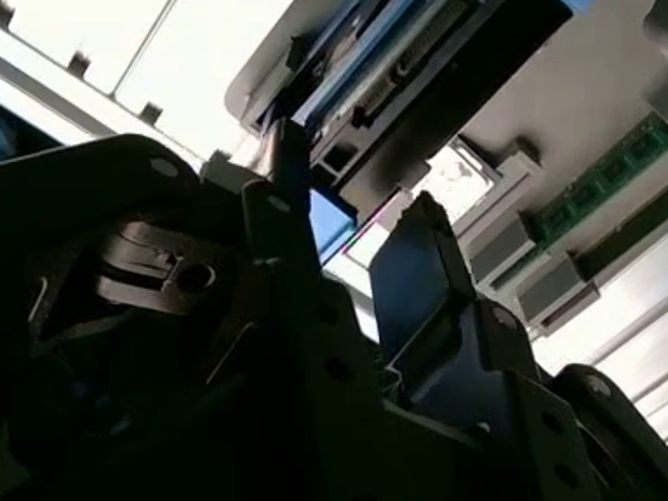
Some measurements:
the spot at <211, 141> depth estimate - 0.335 m.
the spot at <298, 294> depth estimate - 0.091 m.
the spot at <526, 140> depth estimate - 0.323 m.
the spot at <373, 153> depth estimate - 0.168 m.
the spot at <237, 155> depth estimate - 0.339 m.
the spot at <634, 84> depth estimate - 0.309 m.
